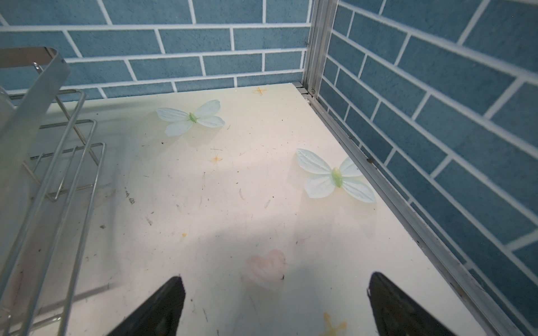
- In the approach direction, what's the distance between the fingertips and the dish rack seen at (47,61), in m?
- 0.109 metres.
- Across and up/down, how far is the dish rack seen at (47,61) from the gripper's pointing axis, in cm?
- Left: 17.3 centimetres / up: 9.6 centimetres.
